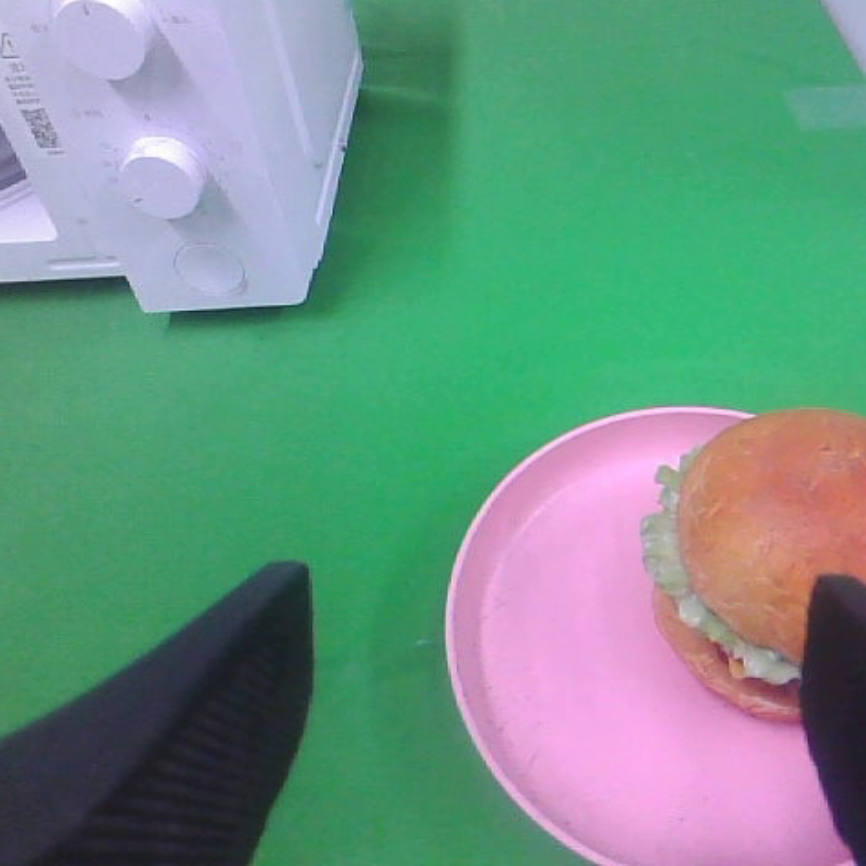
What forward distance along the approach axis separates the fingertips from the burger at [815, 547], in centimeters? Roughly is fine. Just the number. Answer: 17
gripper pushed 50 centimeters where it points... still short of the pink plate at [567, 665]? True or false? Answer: false
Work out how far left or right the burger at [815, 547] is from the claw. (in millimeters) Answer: right by 87
